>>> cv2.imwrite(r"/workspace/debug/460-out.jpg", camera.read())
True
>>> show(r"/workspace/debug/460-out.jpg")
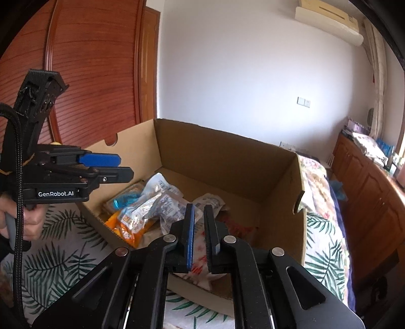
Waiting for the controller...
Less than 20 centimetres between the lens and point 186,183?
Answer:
no
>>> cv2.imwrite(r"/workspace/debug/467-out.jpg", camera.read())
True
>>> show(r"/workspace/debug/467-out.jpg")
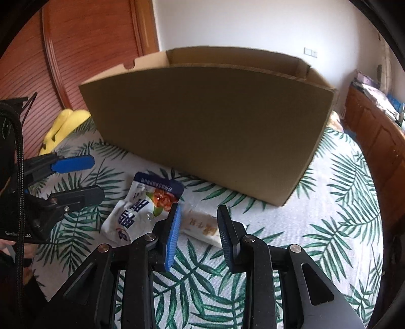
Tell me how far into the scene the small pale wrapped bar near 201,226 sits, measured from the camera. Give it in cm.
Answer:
12.3 centimetres
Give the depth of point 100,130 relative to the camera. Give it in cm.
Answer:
22.2 centimetres
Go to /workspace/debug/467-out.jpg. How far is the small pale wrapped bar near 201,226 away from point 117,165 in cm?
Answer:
15.1 centimetres
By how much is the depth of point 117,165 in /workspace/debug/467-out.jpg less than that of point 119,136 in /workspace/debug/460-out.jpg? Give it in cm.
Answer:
5.1 centimetres
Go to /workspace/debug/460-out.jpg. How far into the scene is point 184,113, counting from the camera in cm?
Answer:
203.4 centimetres
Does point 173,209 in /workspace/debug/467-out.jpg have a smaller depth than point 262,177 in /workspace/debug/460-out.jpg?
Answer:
yes
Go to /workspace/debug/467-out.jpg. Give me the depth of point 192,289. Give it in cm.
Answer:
9.7 centimetres
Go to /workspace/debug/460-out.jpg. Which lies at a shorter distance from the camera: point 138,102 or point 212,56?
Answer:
point 138,102
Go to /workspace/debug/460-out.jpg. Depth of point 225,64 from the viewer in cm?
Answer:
150.2 centimetres
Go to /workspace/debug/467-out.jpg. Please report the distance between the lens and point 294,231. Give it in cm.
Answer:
11.9 centimetres
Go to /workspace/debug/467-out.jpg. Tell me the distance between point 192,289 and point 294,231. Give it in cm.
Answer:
10.6 centimetres
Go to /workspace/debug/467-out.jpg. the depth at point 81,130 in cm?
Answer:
30.7 centimetres
